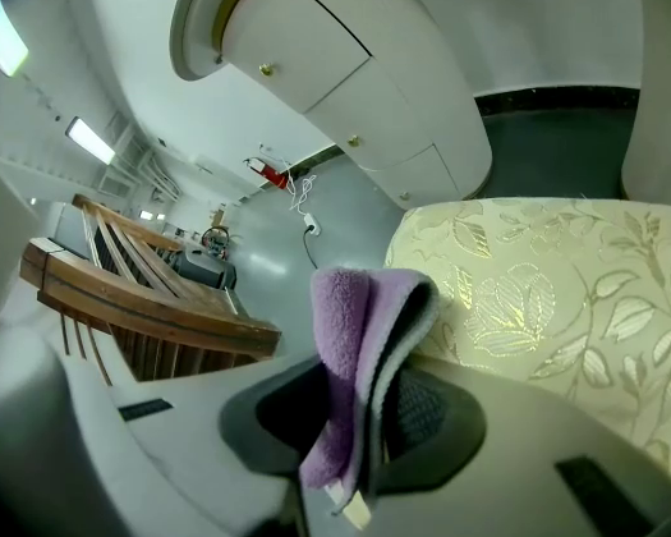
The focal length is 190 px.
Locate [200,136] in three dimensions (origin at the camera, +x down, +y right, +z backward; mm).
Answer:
(-1369, -1491, -1590)

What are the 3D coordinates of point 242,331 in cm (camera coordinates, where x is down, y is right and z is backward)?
(31.3, -45.9, -90.1)

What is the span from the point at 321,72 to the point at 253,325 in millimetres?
1044

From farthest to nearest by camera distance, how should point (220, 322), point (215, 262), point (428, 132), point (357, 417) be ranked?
1. point (215, 262)
2. point (220, 322)
3. point (428, 132)
4. point (357, 417)

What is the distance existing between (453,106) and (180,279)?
208.0 centimetres

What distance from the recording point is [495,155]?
448 millimetres

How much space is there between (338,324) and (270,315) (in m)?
1.222

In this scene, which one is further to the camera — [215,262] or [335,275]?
[215,262]

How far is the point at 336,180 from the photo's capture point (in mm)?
1137

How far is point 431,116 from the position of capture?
28.7 centimetres

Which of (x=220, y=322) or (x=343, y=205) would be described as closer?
(x=220, y=322)

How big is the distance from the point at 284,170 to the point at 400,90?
1.785 meters

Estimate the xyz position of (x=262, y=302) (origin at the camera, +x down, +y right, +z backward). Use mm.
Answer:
(245, -520, -1351)

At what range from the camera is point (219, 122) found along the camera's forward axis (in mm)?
1269

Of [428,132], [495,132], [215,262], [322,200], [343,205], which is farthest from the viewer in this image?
[215,262]

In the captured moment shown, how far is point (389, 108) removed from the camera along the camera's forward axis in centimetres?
27.6

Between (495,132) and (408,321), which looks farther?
(495,132)

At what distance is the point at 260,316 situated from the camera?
1.321m

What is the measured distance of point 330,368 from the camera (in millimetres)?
88

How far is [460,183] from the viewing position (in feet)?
1.402

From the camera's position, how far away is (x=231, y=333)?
870mm

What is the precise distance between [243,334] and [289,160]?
4.773 ft

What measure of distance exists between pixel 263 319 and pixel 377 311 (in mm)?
1313
